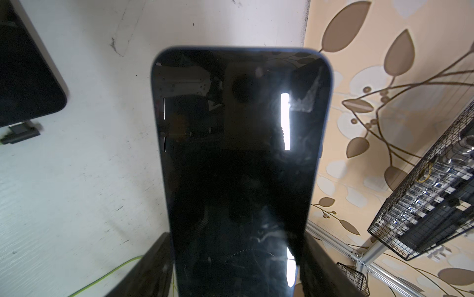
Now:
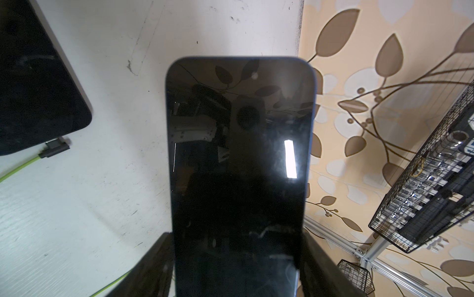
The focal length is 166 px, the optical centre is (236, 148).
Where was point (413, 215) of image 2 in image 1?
[416, 222]
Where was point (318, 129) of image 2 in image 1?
hidden
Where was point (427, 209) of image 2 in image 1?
[432, 217]
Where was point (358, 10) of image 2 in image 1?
[369, 3]
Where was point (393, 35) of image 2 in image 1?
[406, 31]
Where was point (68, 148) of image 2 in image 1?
[38, 134]
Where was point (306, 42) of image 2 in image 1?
[312, 35]
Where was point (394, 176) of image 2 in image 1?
[396, 180]
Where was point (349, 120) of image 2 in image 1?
[352, 120]
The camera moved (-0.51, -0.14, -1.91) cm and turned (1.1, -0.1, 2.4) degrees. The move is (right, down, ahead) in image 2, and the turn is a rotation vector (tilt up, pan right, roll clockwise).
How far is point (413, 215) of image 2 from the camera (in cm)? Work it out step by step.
In image 1: (416, 222)
Lens distortion: small
With the camera's turn undone = (416, 222) rotated by (-1.1, 0.1, -2.4) degrees = (421, 218)
Parallax in x = 421 - 413 = 8 px, too small to triangulate
Depth ≈ 37.0 cm
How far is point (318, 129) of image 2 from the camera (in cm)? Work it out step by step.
In image 1: hidden, so can't triangulate
Depth ≈ 58.5 cm
